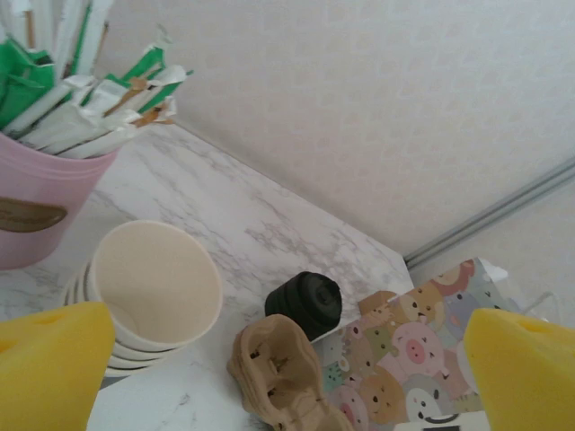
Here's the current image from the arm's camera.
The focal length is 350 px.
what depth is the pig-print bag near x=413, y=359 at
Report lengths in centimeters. 39.7 cm
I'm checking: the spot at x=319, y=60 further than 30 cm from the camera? yes
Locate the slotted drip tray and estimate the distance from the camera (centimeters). slotted drip tray not found
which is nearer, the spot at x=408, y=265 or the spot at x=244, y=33 the spot at x=244, y=33
